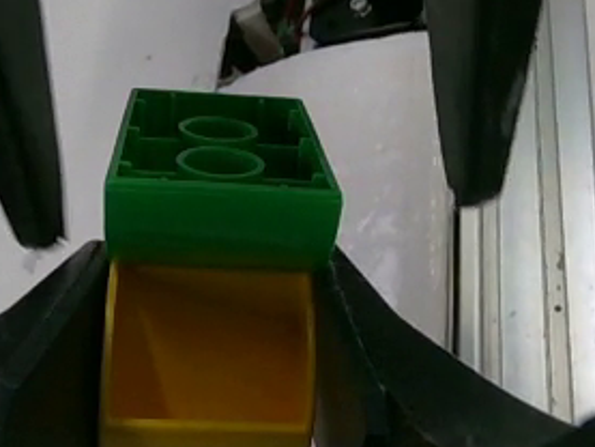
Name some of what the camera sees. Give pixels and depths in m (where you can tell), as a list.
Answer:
- green lego (222, 168)
- yellow-orange lego (207, 375): 0.127 m

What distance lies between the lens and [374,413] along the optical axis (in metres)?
0.08

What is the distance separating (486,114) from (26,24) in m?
0.07

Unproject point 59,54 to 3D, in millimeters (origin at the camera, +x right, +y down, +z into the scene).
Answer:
(-174, -123, 597)

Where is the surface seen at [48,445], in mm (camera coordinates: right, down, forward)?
(-28, 25, 95)

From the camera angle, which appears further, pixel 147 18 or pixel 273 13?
pixel 147 18

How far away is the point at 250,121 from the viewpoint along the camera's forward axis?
0.15 metres

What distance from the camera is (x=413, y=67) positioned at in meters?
0.45

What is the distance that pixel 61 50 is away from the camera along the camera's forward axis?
1.963 ft

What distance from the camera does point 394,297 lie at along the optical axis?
40.2cm

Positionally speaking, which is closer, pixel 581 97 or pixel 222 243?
pixel 222 243

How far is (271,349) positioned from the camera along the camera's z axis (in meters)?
0.13

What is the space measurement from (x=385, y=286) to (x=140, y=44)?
265 millimetres

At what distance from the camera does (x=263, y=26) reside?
522mm

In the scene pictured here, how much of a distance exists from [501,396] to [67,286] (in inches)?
2.39

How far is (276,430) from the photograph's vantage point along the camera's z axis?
0.13 m
